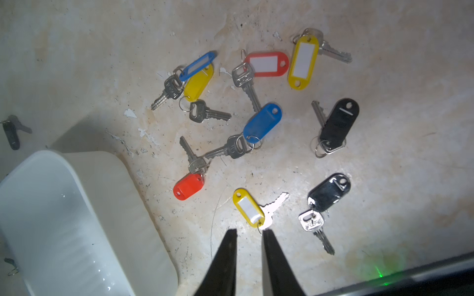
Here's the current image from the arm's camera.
Measured across, the plastic tag at [264, 121] comes to 2.2 centimetres.
The camera is separated from the red-tagged key at [270, 64] by 17.6 centimetres.
